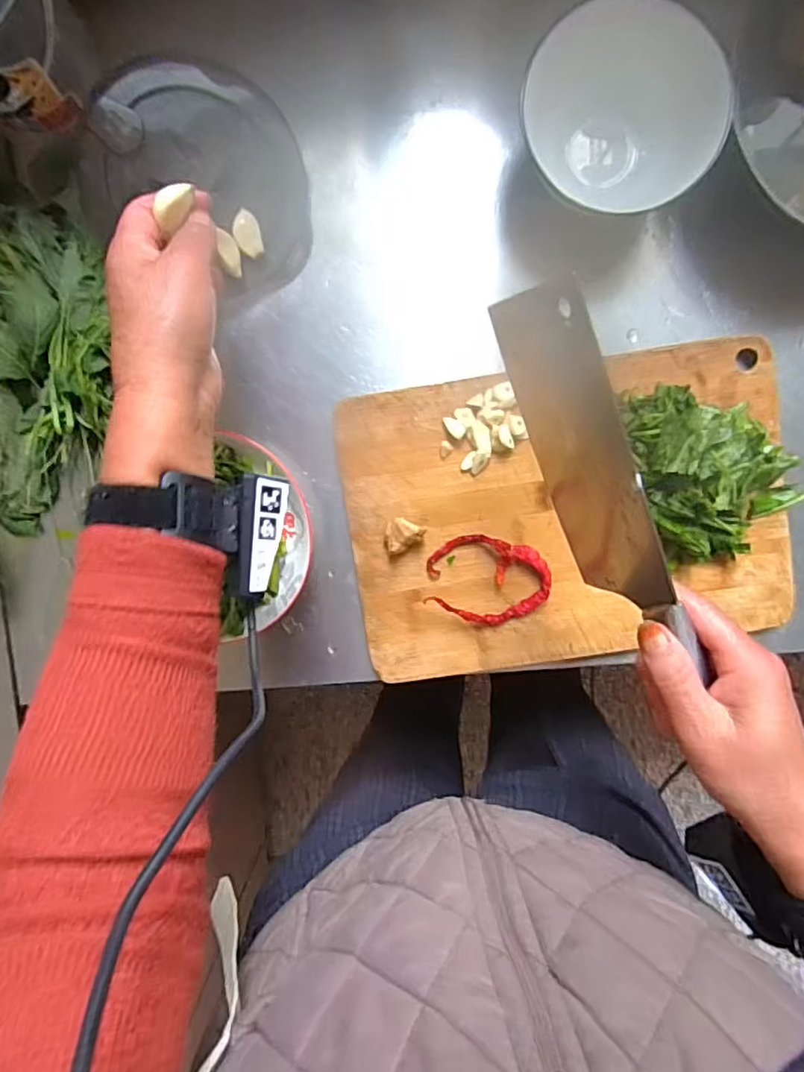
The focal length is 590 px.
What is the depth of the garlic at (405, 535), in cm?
43.2
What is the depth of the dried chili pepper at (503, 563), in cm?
43.5
